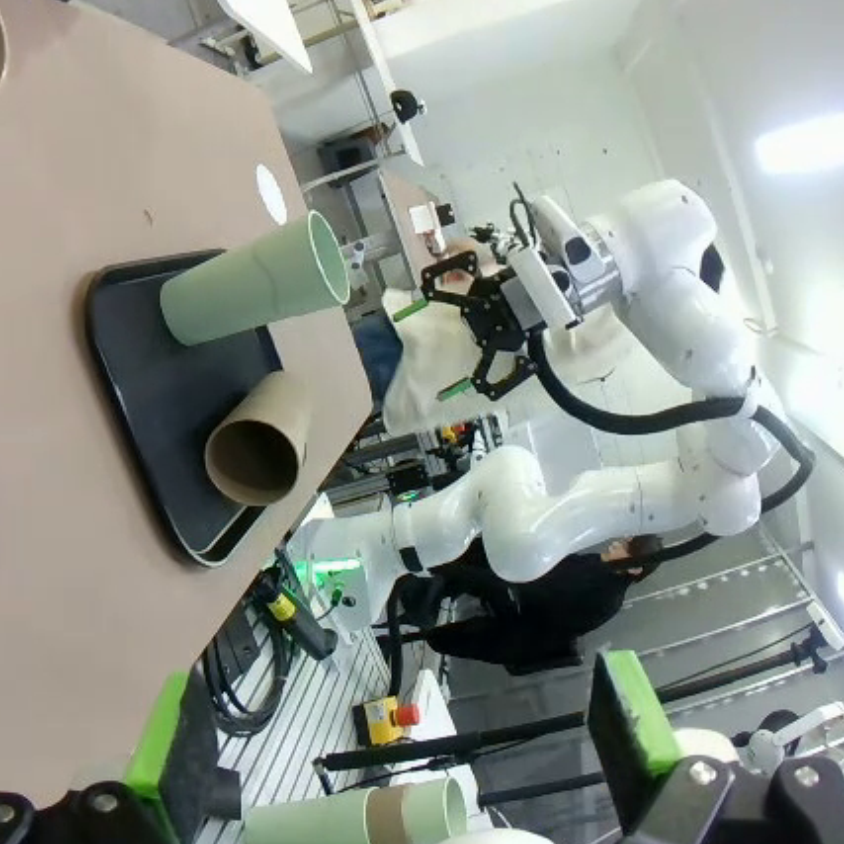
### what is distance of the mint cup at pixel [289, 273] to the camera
Roughly 58.3 centimetres from the viewpoint.

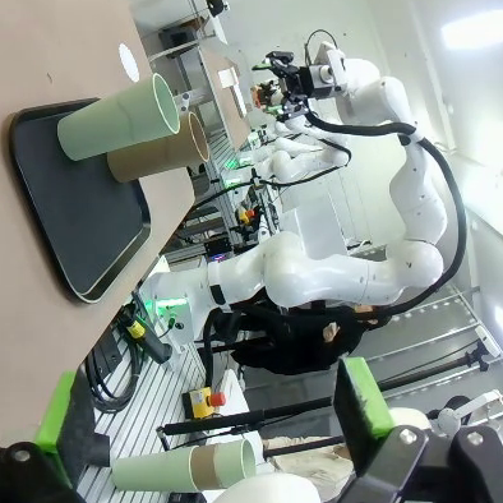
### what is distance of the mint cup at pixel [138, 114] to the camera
Roughly 58.2 centimetres from the viewpoint.

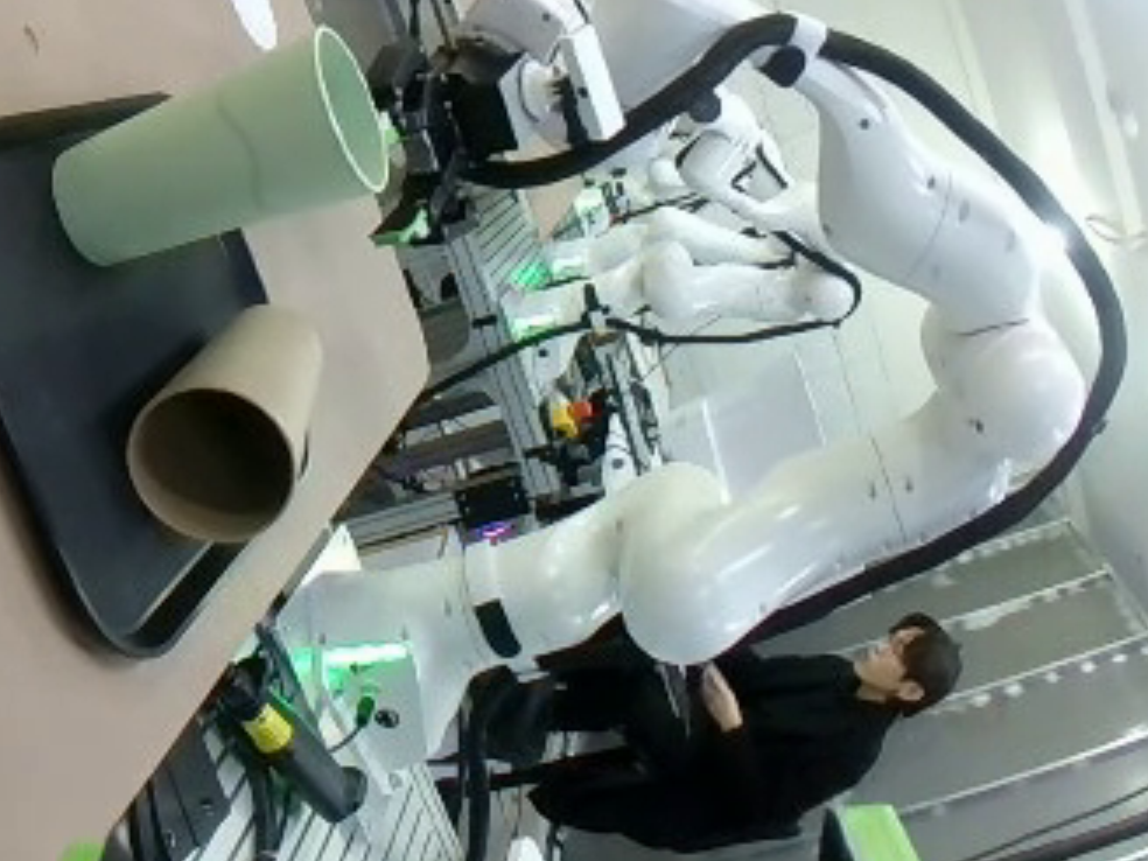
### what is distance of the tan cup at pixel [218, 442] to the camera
Roughly 69.4 centimetres from the viewpoint.

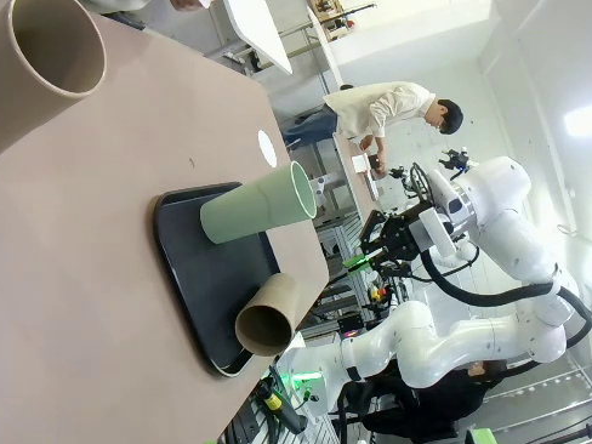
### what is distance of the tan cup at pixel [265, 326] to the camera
Roughly 67.6 centimetres from the viewpoint.

